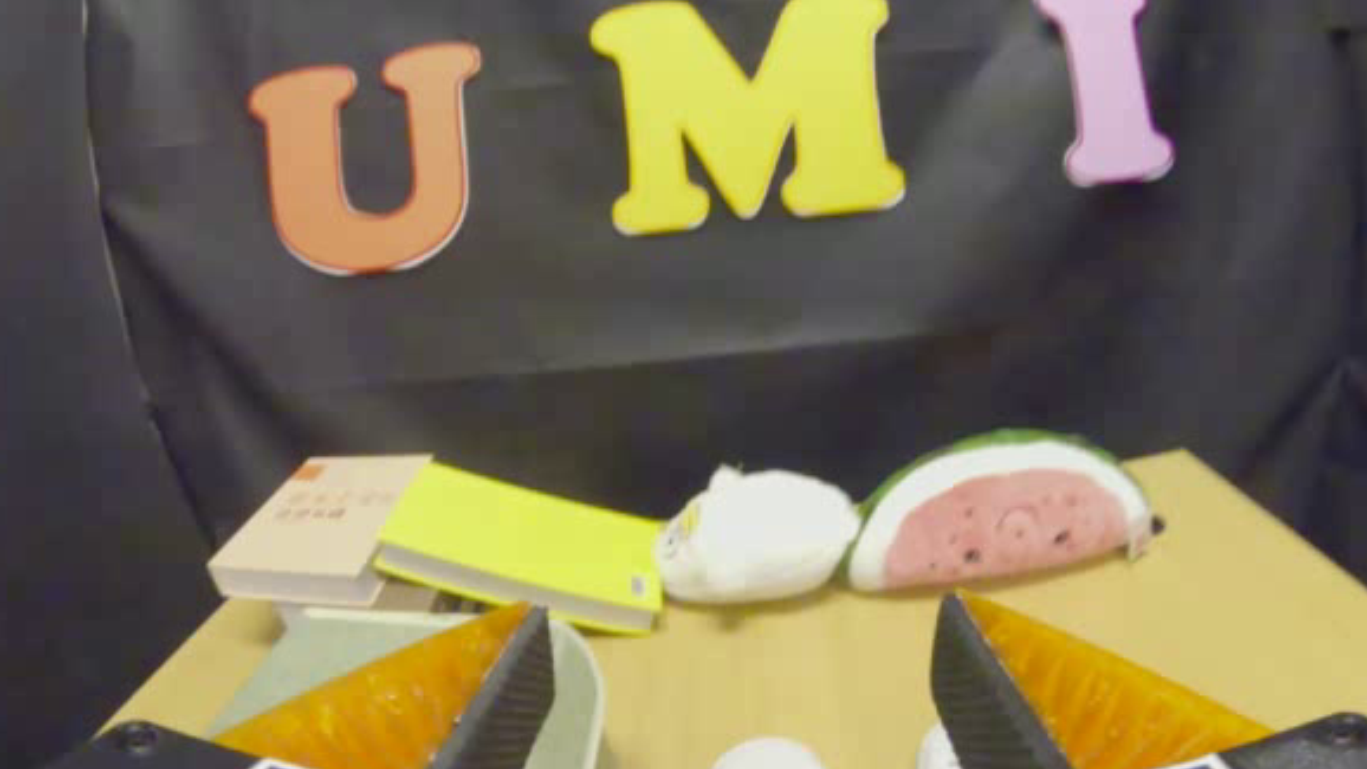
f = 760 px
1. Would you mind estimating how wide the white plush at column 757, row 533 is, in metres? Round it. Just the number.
0.17
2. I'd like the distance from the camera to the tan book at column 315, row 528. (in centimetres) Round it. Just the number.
57
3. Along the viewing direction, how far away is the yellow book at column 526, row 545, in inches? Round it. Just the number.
24
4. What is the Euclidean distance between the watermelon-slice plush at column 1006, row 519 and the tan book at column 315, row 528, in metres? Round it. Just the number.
0.61
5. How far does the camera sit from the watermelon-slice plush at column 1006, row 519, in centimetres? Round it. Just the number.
61
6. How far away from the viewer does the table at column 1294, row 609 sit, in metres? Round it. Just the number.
0.47
